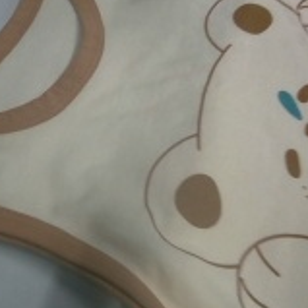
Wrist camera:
How far is the spot at pixel (111, 260) from the bodysuit at (146, 117)?
=> 7.3 centimetres
Kindly provide the distance between the spot at pixel (2, 45) and the spot at pixel (130, 70).
=> 6.9 centimetres
How far from the camera would you say the bodysuit at (146, 117) is?
=> 21.3 centimetres
The spot at pixel (0, 99) is how far from the camera?
=> 19.7 centimetres
how far is it the spot at pixel (39, 87) to the spot at pixel (32, 16)
=> 4.6 centimetres
Is the spot at pixel (307, 138) more in the foreground than the spot at pixel (111, 260)?
=> No
